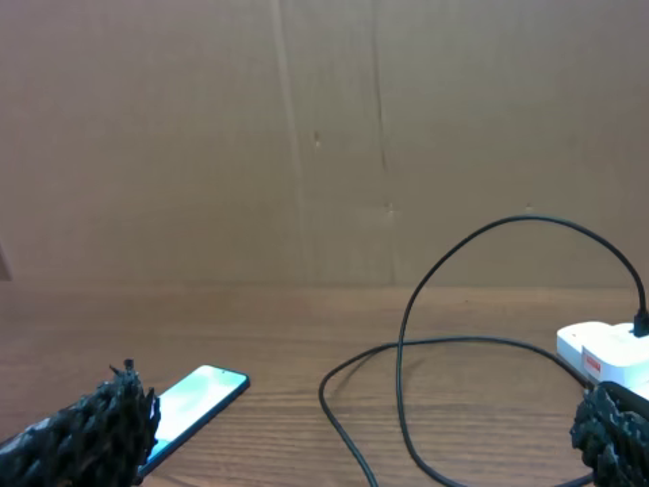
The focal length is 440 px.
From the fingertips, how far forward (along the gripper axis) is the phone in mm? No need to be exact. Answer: 276 mm
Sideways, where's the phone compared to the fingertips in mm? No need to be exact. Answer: 177 mm left
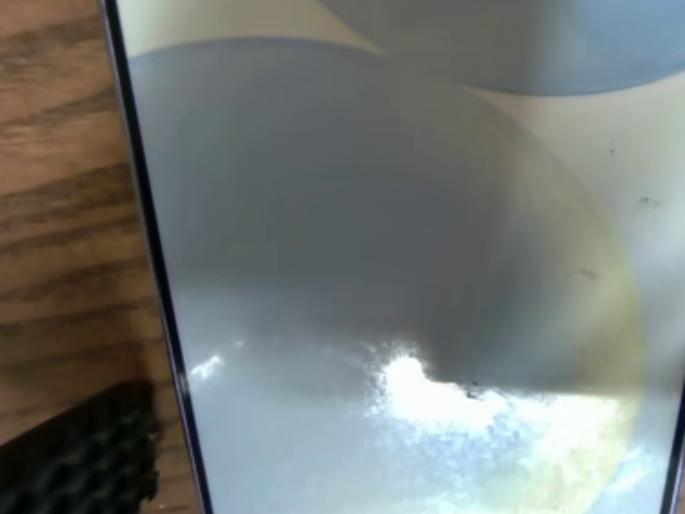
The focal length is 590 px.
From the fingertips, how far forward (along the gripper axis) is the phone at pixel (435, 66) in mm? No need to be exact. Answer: 6 mm
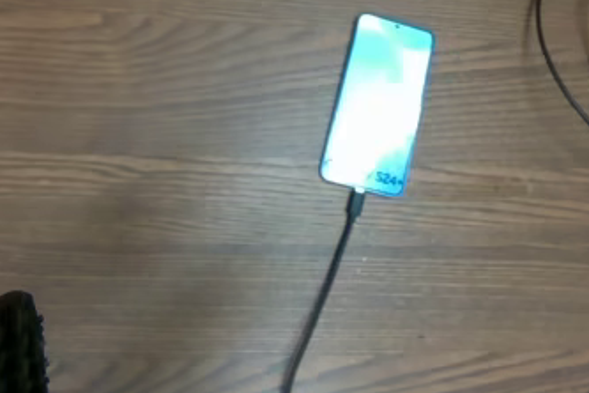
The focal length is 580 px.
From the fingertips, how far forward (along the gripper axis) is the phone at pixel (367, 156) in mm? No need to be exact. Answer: 369 mm
